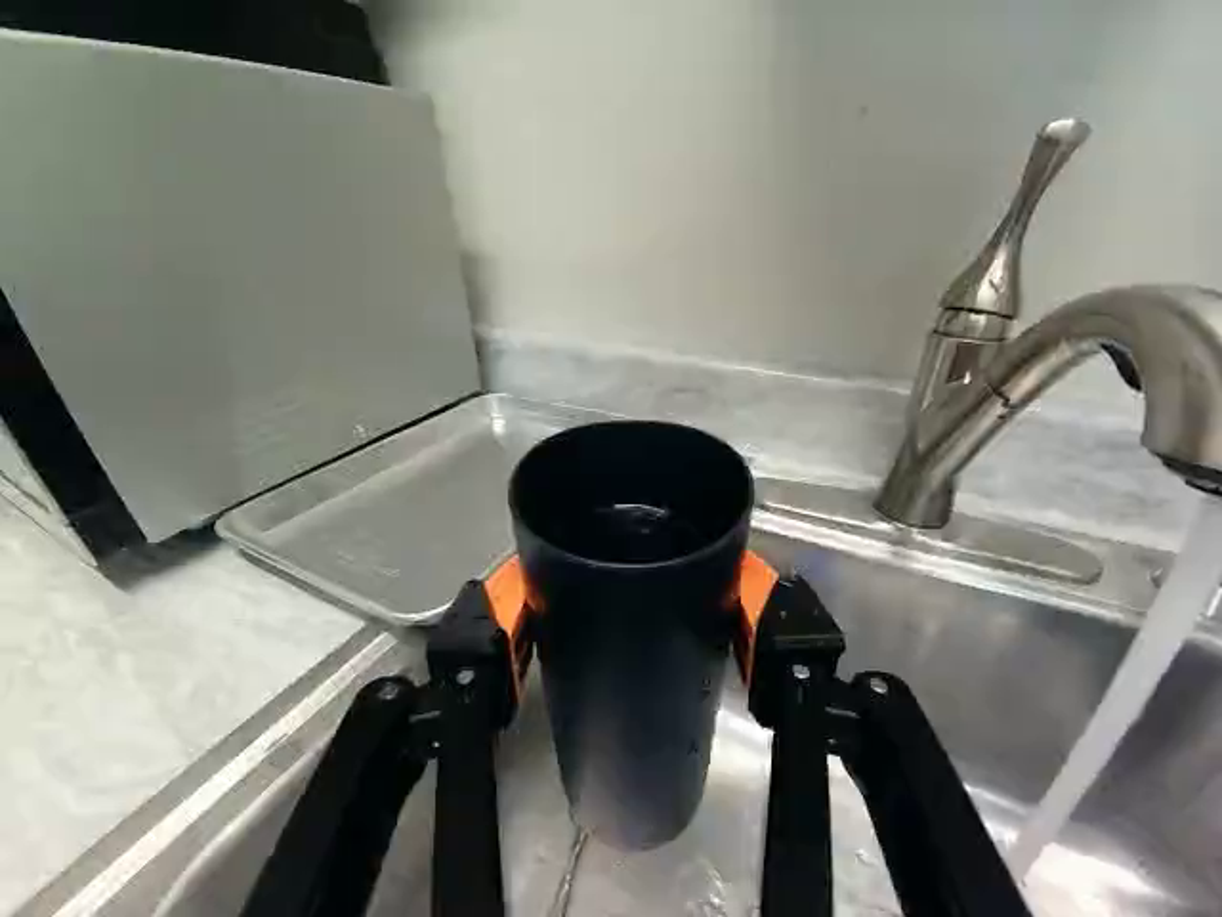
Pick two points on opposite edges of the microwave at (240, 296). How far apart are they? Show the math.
Real span: about 30.9 cm
Endpoints: (240, 62), (240, 501)
Span in the image = 501 - 62 = 439 px
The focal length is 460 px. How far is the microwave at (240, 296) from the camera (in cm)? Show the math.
Depth = focal length * real span / span in the image = 460 * 30.9 / 439 = 32.4 cm
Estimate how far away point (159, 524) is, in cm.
31.5
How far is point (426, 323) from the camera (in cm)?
48.4
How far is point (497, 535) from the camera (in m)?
0.378
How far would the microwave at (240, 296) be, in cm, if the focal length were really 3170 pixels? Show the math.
Depth = focal length * real span / span in the image = 3170 * 30.9 / 439 = 223.1 cm
